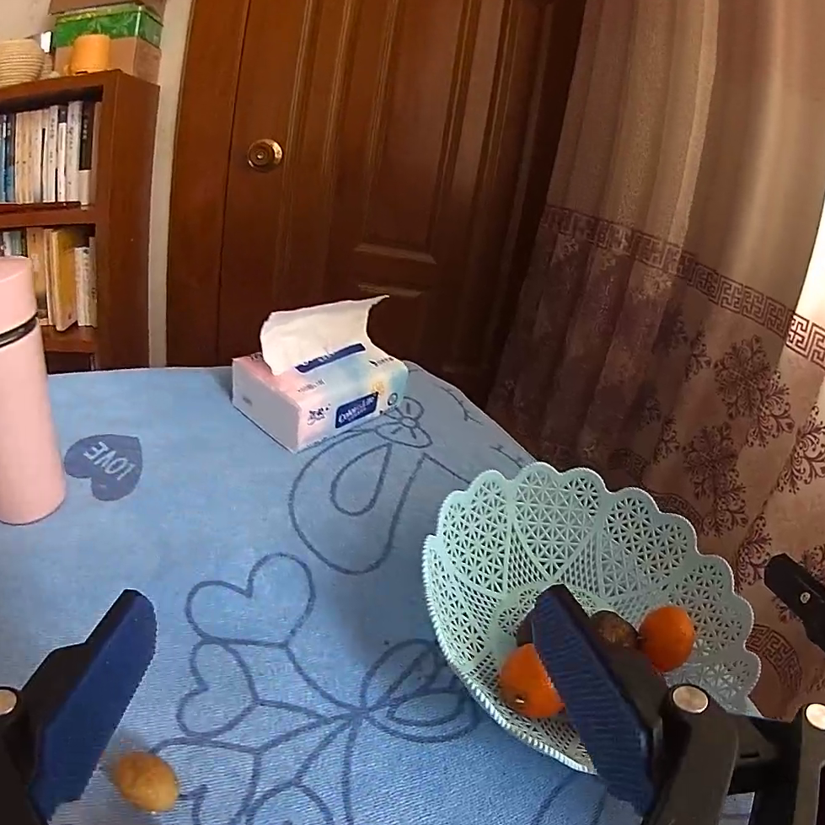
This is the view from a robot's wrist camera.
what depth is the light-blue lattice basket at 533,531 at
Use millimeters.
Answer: About 327 mm from the camera.
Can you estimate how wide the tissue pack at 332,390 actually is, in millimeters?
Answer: About 133 mm across.
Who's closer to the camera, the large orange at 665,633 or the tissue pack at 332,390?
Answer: Closer: the large orange
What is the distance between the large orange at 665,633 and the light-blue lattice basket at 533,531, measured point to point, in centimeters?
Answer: Straight line: 11 cm.
